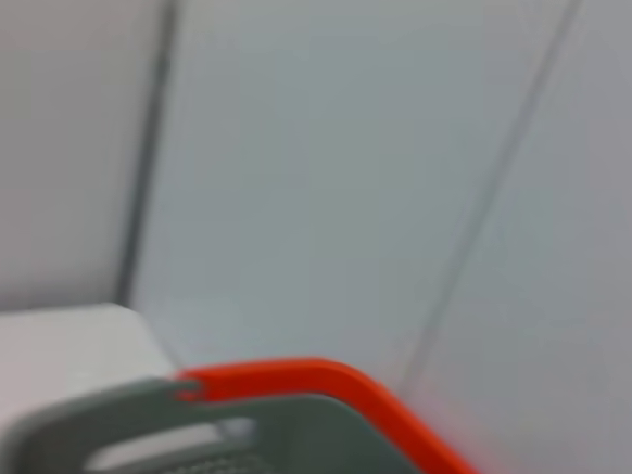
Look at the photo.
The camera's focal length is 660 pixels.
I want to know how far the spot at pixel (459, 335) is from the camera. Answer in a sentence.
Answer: The distance from the camera to the spot at pixel (459, 335) is 42.6 cm.
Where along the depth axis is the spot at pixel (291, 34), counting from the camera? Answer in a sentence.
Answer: The z-distance from the camera to the spot at pixel (291, 34) is 51.7 cm.
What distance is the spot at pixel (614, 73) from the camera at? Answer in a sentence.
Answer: From the lens, the spot at pixel (614, 73) is about 33.2 cm away.
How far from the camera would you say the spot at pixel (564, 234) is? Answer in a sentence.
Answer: The spot at pixel (564, 234) is at a depth of 35.9 cm.
